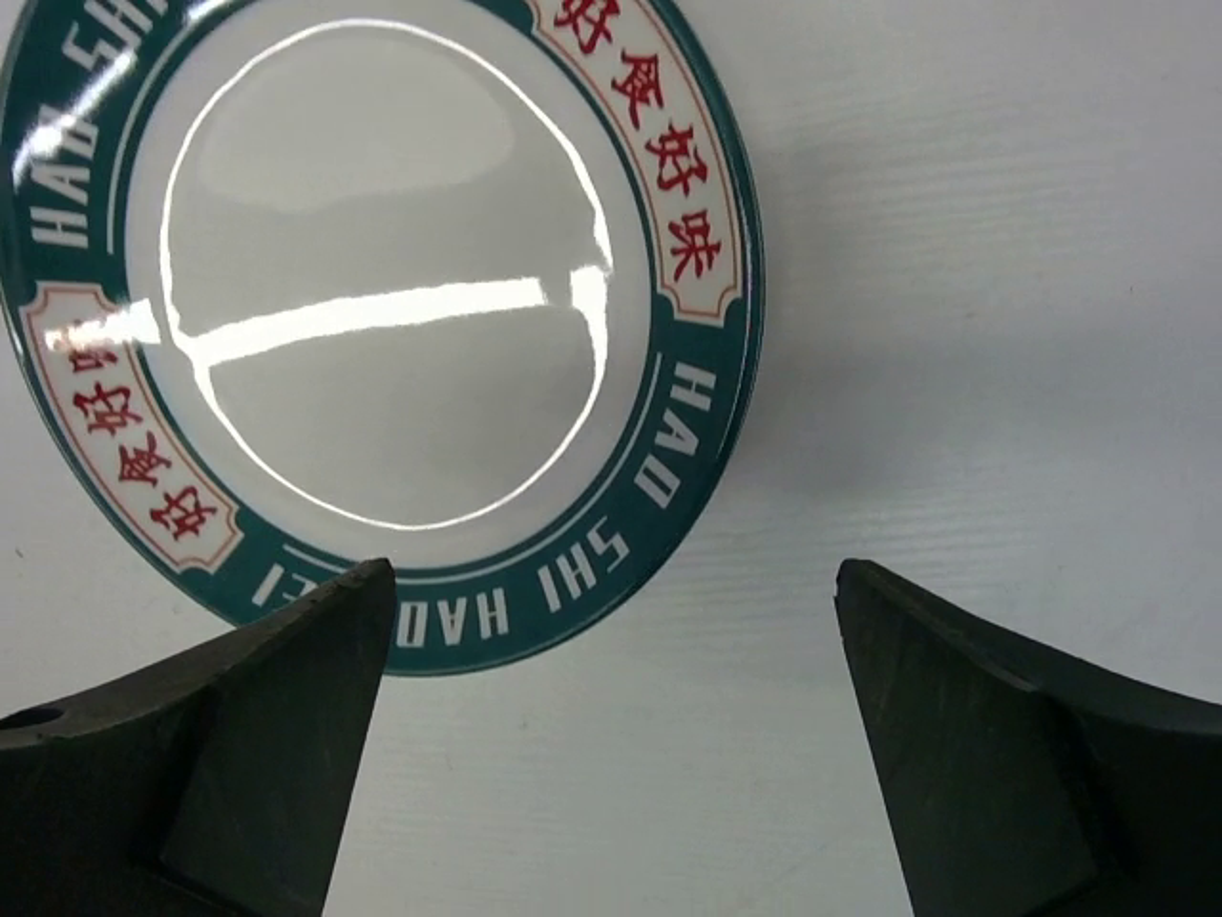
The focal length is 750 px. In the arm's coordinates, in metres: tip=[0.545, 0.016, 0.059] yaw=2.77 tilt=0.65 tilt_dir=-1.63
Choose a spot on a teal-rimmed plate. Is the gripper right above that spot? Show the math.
Teal-rimmed plate: at (382, 285)
Where the gripper would land: (647, 522)
Offset right in the picture: about -0.076 m
Offset up in the picture: about 0.057 m
Picture right, in the arm's axes = (cos(yaw), sin(yaw)) = (cos(2.77), sin(2.77)) = (-0.932, 0.363)
Picture up, in the arm's axes = (-sin(yaw), cos(yaw)) = (-0.363, -0.932)
Move = offset right * picture right + offset up * picture up = -0.076 * (-0.932, 0.363) + 0.057 * (-0.363, -0.932) = (0.050, -0.081) m
Target = tip + move = (0.545, 0.016) + (0.050, -0.081) = (0.595, -0.065) m
Length of the move = sqrt(0.050^2 + (-0.081)^2) = 0.095 m
Lined up (within 0.02 m)? 0.095 >= 0.02, so no
